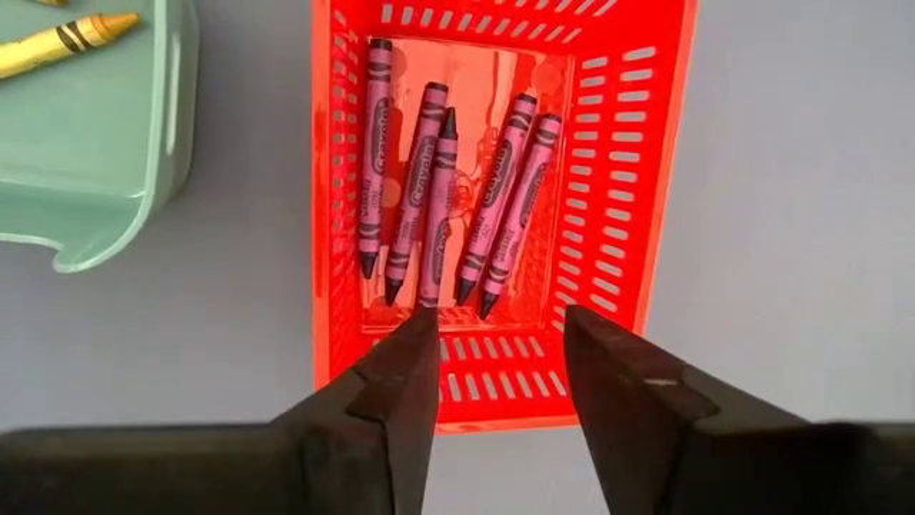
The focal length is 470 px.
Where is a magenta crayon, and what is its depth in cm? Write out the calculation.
Position in the image: (436, 90)
Opposite edges: (389, 305), (438, 83)
Apparent size = √((438 - 389)² + (305 - 83)²) = 227 px
Actual size ≈ 9.1 cm
Distance = focal length · actual size / apparent size = 470 · 9.1 / 227 = 18.8 cm
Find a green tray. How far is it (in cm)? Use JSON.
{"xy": [96, 119], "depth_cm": 16.3}
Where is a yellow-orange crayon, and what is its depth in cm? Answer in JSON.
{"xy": [62, 42], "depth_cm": 14.9}
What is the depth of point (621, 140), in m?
0.170
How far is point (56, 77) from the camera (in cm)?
15.7
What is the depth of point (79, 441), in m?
0.035
